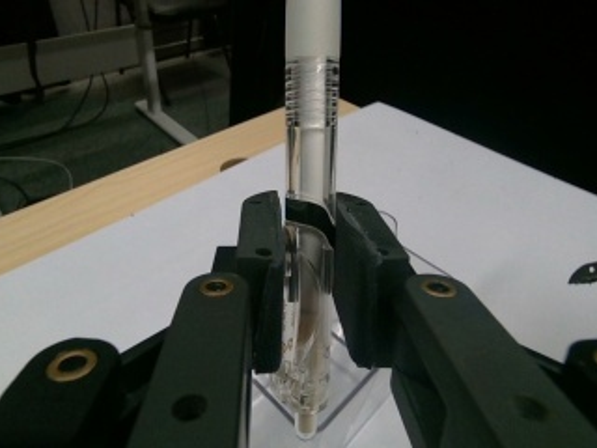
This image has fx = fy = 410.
How far back from the lens is pixel (310,105) (centimeters)?
10.0 centimetres
depth from camera for pixel (73,45)
(in centimeters)
137.0 centimetres
Pixel (459,165) or pixel (478,226): which one is farther away from the camera?
Pixel (459,165)
Is it pixel (47,364) or pixel (306,398) that's farther from the camera?
Pixel (306,398)
From this vantage point, how far off is pixel (543,269) (centimeters)?
36.8 centimetres
If I drew a straight line from pixel (73,45) to pixel (47,364), how long would it be (centimeters)?
164.5 centimetres
